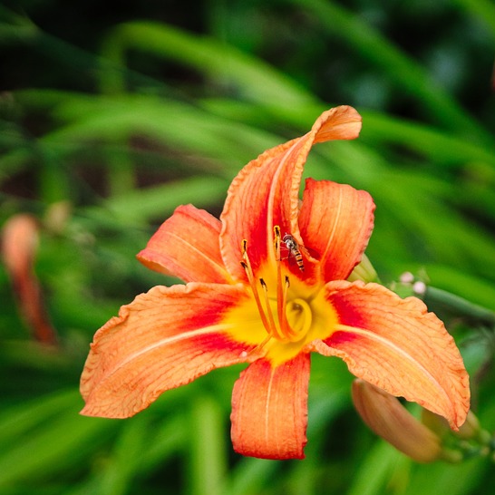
**Next, the distance between the fly at (294, 250) and the daylily petal at (275, 191).**
1.5 centimeters

**Camera-to-daylily petal at (275, 191) range?**
23.3 centimeters

